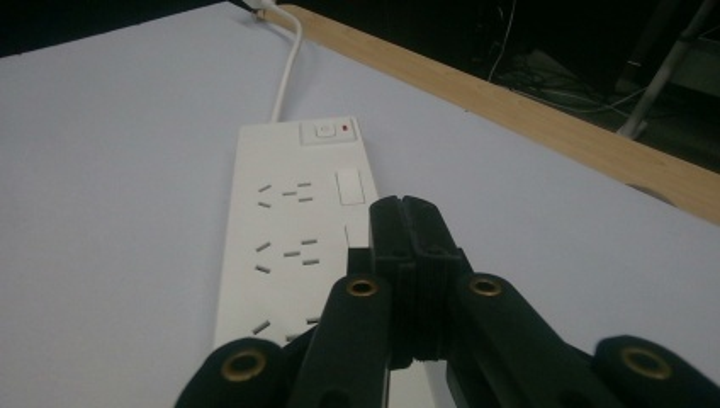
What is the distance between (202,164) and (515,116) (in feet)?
0.946

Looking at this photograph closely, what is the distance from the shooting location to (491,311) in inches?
2.51

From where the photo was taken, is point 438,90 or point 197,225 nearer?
point 197,225

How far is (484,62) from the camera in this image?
1841 millimetres

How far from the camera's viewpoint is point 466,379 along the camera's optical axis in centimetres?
6.8

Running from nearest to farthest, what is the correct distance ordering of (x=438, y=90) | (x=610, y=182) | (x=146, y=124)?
(x=610, y=182), (x=146, y=124), (x=438, y=90)

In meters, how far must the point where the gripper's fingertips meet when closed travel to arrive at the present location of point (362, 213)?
0.094

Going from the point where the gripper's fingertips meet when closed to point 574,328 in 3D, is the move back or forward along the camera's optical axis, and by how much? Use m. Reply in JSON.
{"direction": "forward", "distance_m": 0.074}

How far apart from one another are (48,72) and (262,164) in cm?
30.8

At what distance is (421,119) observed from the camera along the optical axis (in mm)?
321

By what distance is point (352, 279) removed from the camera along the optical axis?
0.075 m

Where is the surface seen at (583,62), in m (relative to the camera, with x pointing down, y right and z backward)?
(-0.624, 0.984, -1.612)

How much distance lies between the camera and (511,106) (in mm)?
376

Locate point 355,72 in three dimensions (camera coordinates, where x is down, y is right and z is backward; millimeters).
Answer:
(-136, -4, -382)

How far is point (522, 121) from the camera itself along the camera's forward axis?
0.355 m

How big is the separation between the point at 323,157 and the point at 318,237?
2.65 inches

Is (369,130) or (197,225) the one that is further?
(369,130)

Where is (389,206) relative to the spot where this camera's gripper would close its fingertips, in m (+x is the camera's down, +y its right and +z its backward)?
(-0.006, 0.000, 0.006)

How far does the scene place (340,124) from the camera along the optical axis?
264mm

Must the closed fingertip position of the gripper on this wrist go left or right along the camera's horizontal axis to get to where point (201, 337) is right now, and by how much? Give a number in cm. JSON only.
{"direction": "left", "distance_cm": 8.7}

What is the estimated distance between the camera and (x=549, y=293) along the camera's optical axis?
20.1 cm

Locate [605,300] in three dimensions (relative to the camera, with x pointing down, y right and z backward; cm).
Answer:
(5.2, 13.3, -19.8)

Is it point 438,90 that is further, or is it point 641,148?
point 438,90

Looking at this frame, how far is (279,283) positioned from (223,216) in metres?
0.086

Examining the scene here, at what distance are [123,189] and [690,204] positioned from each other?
1.351 ft

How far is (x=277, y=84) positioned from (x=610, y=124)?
1.668m

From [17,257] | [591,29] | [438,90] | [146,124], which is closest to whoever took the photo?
[17,257]
